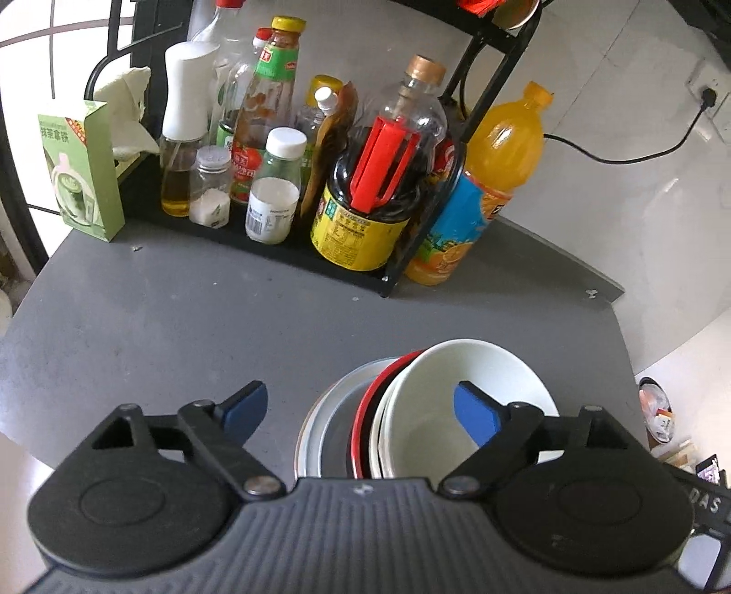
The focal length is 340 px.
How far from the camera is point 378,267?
38.7cm

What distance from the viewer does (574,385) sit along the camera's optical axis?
44.7 centimetres

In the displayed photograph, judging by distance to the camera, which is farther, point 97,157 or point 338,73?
point 338,73

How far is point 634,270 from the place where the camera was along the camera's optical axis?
0.580 metres

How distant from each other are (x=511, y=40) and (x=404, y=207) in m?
0.194

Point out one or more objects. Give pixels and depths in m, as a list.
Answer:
- black rack [254,247]: 0.367 m
- orange drink bottle [484,183]: 0.311 m

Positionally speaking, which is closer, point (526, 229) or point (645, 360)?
point (526, 229)

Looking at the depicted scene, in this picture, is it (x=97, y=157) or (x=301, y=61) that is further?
(x=301, y=61)

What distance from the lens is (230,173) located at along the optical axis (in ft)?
1.049

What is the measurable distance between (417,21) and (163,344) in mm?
467

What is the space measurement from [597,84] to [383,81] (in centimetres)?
31.7

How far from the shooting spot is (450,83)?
338 mm

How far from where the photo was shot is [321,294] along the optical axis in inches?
14.98

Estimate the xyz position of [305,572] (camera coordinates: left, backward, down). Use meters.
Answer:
(0.008, -0.038, 0.039)

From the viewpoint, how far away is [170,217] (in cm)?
34.3

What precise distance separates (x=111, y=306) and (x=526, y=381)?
0.389 metres

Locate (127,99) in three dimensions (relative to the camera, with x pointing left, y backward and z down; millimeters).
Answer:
(301, -296, -267)

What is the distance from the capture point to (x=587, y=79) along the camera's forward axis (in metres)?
0.316
